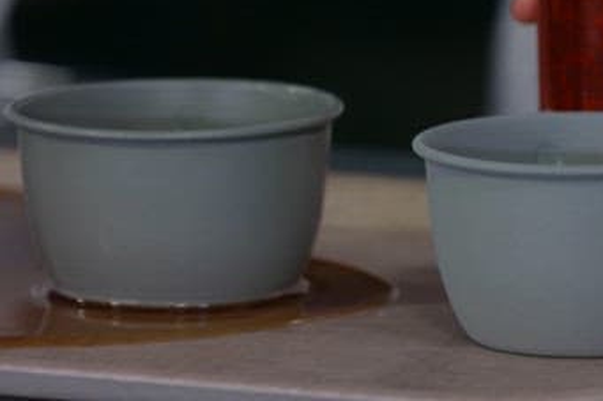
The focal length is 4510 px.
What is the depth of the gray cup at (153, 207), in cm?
121.9
